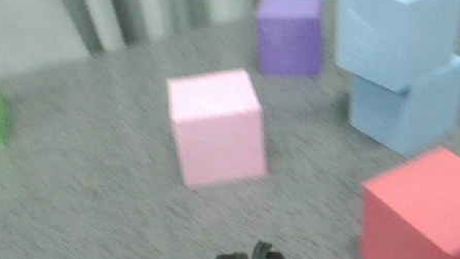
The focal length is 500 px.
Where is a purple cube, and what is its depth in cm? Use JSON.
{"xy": [290, 17], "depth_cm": 47.3}
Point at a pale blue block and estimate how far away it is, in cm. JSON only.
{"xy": [398, 14], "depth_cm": 31.6}
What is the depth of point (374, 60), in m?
0.349
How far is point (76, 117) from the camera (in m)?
0.481
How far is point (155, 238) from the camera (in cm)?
34.2
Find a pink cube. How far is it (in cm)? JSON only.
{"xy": [447, 233], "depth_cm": 24.3}
